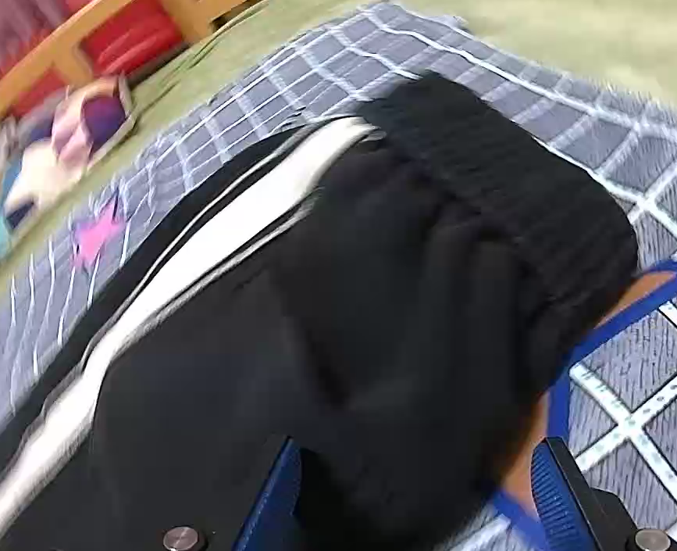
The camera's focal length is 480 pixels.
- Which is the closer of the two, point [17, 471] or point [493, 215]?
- point [493, 215]
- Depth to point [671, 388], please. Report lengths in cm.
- 13.2 centimeters
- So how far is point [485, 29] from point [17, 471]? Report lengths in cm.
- 54.2 centimeters
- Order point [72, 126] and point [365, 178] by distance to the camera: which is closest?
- point [365, 178]
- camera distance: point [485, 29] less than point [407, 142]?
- nope
